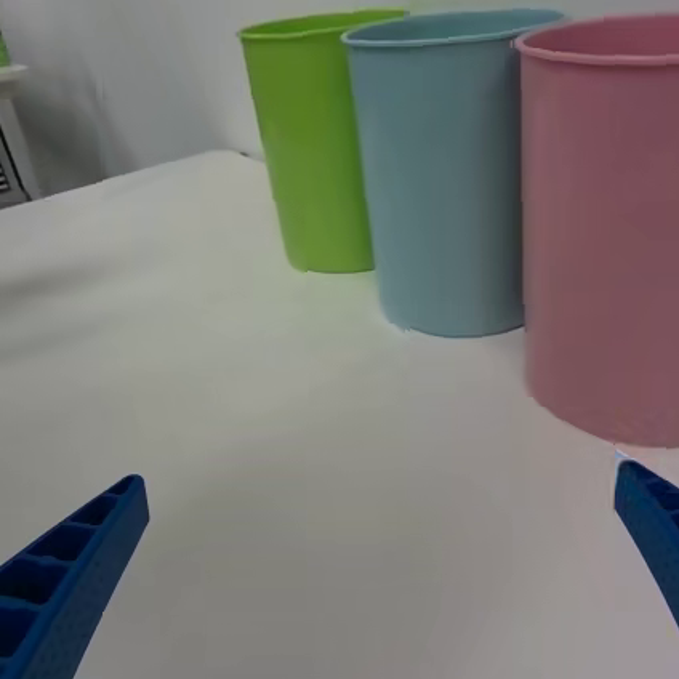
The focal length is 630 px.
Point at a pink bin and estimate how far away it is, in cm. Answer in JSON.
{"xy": [647, 178], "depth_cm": 29.8}
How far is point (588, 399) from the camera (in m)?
0.38
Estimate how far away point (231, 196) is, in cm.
86.3
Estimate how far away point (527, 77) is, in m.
0.33
